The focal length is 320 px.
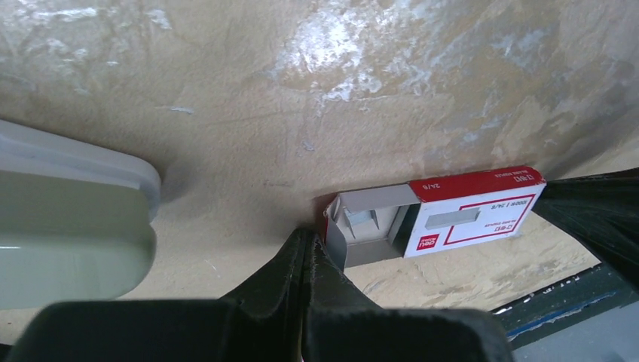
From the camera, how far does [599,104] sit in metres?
0.15

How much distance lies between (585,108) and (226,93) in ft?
0.52

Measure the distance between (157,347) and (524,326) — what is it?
376 mm

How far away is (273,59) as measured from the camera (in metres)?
0.10

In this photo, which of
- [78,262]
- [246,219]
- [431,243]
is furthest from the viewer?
[431,243]

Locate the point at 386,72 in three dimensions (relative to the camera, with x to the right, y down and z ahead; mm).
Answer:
(21, -38, 109)

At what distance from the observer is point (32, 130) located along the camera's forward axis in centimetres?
8.8

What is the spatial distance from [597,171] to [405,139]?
0.14 meters

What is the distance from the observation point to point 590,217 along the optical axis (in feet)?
0.48

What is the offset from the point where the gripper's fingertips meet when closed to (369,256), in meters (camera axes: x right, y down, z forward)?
(0.029, 0.011, 0.007)

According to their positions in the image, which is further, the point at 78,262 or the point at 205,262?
the point at 205,262

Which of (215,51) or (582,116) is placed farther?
(582,116)

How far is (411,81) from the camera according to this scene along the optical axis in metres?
0.11

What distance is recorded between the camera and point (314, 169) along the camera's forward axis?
0.13 metres

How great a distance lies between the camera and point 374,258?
6.12 inches

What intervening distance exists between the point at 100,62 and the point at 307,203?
85 mm

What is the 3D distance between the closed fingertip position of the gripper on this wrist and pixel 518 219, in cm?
10.8

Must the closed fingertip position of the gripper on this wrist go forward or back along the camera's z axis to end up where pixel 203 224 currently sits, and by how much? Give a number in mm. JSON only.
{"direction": "back", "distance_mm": 18}

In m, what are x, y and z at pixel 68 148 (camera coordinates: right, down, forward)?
(-0.072, -0.010, 0.090)

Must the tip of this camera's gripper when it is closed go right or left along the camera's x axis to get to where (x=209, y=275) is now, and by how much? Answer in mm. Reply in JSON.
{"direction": "left", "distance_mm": 46}

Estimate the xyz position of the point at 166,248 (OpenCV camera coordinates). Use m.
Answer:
(-0.065, 0.027, 0.133)

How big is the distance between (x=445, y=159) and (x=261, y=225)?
0.282ft

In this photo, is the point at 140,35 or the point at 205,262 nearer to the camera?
the point at 140,35

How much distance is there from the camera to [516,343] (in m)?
0.33

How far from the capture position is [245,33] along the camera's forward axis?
0.296 feet

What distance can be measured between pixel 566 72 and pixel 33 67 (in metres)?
0.18

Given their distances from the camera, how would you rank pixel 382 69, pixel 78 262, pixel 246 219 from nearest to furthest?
pixel 78 262
pixel 382 69
pixel 246 219
